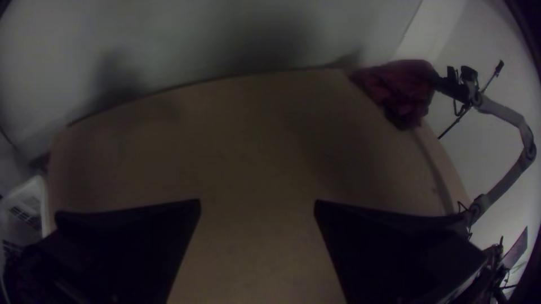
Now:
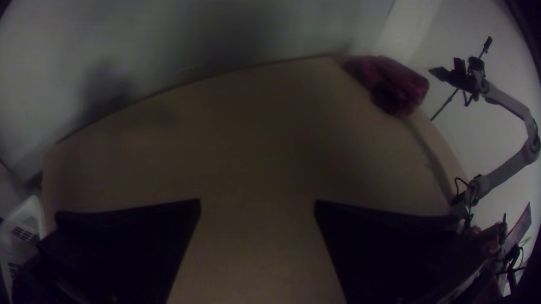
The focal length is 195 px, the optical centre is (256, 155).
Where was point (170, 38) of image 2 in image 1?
[186, 34]
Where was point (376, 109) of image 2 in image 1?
[384, 122]
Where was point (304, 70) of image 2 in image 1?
[316, 78]
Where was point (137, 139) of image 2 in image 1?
[145, 134]
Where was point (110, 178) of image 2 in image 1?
[115, 171]
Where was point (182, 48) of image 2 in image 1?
[197, 45]
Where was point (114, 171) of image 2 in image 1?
[119, 164]
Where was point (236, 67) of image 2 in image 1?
[248, 69]
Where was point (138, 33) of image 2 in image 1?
[154, 26]
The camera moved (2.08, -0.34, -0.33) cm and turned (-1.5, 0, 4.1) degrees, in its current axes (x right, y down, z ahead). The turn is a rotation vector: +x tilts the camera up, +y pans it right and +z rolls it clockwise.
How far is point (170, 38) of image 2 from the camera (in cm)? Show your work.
In image 1: (186, 34)
Lens distortion: too large to triangulate
Depth ≈ 39.5 cm
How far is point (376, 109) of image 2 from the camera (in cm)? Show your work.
In image 1: (384, 122)
Lens distortion: too large to triangulate
Depth ≈ 48.5 cm
